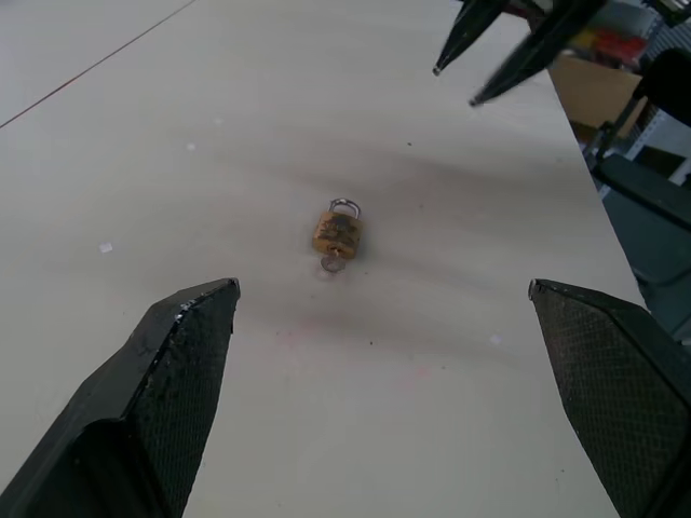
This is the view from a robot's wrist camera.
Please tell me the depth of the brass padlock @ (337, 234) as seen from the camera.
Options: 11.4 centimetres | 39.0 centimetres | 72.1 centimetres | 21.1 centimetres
21.1 centimetres
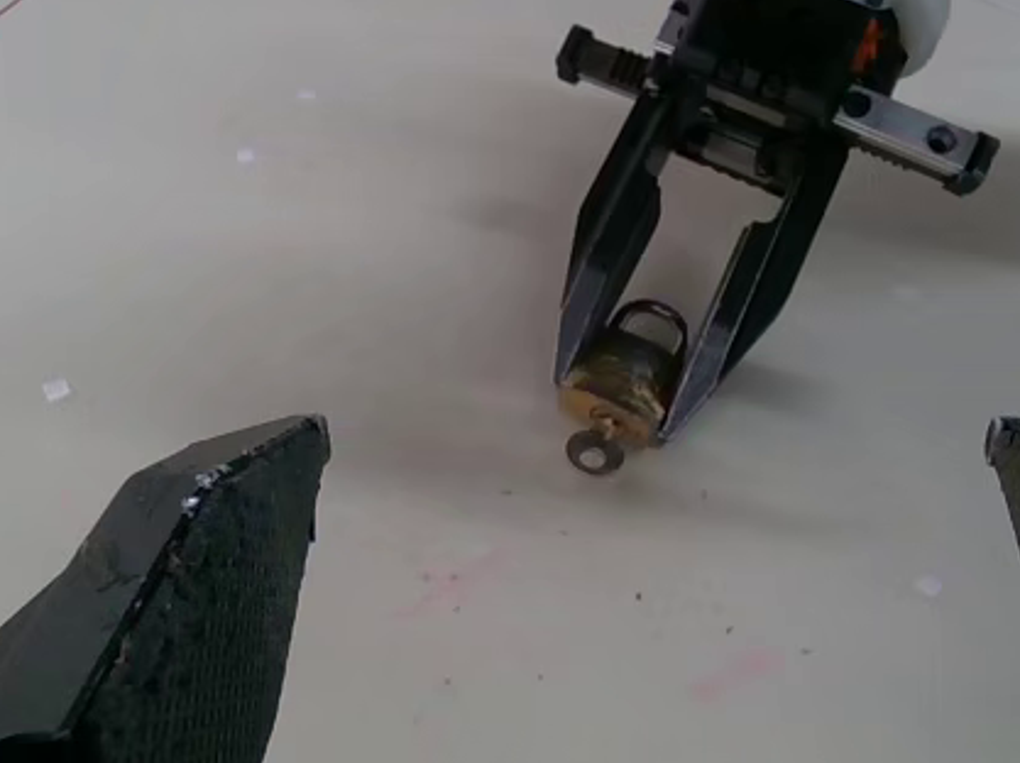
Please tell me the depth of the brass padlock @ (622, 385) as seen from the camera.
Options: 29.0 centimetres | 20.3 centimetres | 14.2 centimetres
20.3 centimetres
